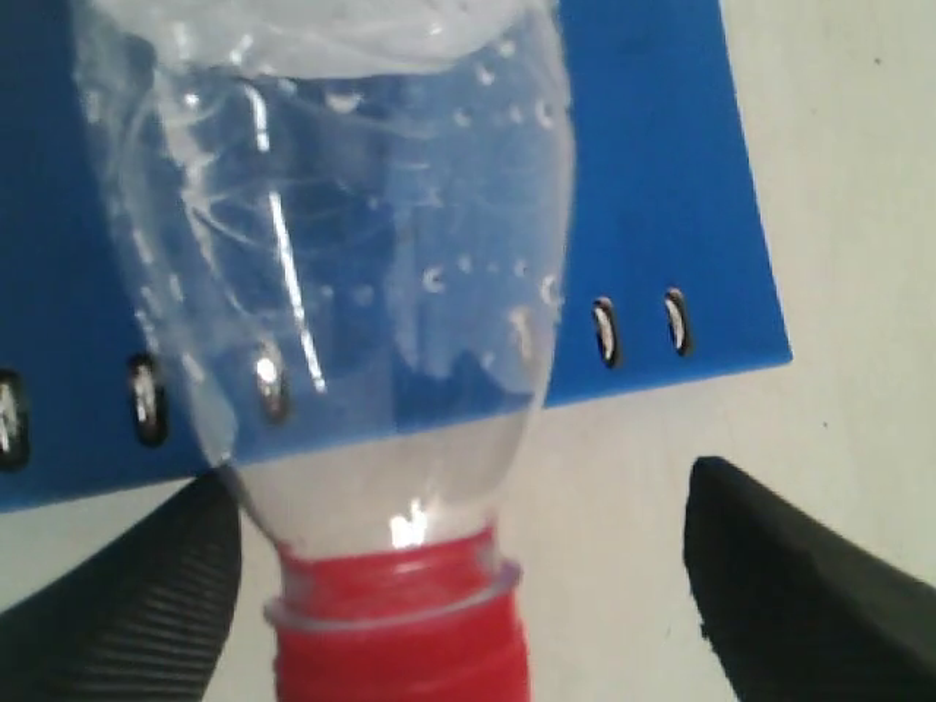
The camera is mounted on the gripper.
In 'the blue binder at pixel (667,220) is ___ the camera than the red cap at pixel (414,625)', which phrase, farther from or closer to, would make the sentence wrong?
closer to
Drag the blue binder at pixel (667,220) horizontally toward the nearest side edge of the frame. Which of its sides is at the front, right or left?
right
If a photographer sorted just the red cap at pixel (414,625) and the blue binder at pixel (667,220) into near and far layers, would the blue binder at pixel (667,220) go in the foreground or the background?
the background
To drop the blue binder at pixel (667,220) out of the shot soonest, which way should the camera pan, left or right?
left
